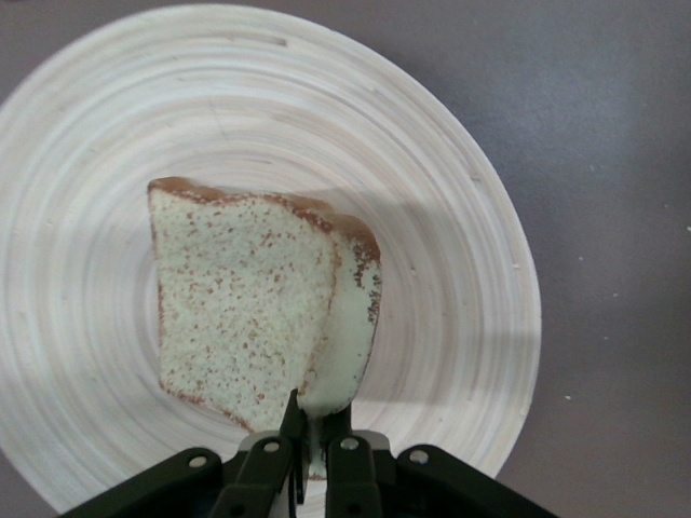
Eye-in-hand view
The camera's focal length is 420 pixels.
- the toast @ [243, 301] or the plate @ [454, 236] farther away: plate
- lens-to-pixel [280, 294] distance (cm): 15
- estimated depth of pixel [59, 391] (cm): 24
- pixel [374, 124] depth value (cm): 19
- depth of pixel [457, 249] (cm): 20
- distance camera to pixel [377, 370] (cm): 23
- pixel [539, 19] camera distance (cm): 20
